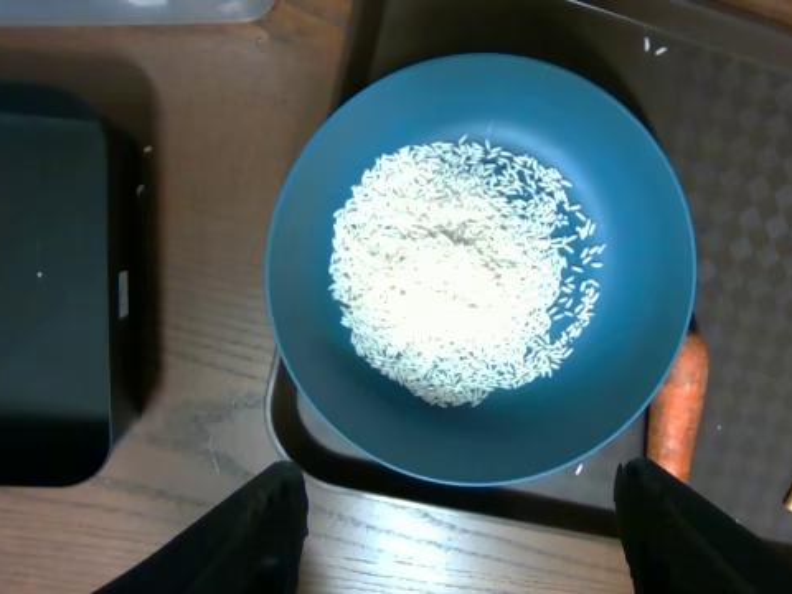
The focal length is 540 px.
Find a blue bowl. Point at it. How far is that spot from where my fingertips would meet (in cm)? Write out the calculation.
Where the fingertips would meet: pixel (457, 487), depth ≈ 9.5 cm
Blue bowl: pixel (509, 99), depth ≈ 26.8 cm
Forward = object depth - fingertip depth = 26.8 - 9.5 = 17.3 cm
Right of the fingertips ≈ 2.4 cm
Down from the fingertips ≈ -13.3 cm
Straight-line distance = sqrt(forward^2 + right^2 + down^2) = sqrt(17.3^2 + 2.4^2 + (-13.3)^2) = 22.0 cm
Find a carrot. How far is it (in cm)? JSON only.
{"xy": [677, 406], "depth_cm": 29.2}
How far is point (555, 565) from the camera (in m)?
0.33
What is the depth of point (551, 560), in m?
0.33
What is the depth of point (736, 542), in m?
0.06
